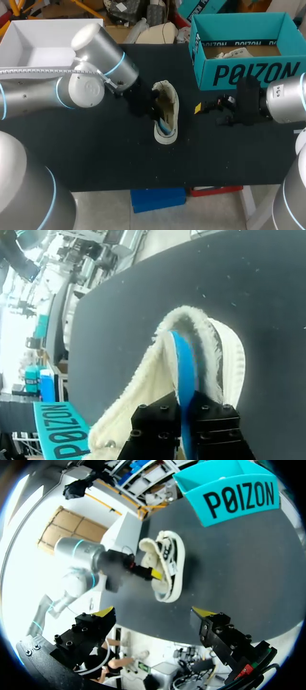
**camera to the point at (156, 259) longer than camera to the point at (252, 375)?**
yes

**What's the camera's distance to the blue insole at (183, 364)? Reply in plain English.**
9.5 cm or so.

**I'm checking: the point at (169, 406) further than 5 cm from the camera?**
yes

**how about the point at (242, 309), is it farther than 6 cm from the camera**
yes

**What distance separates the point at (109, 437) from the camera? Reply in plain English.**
Estimated at 9.9 cm.

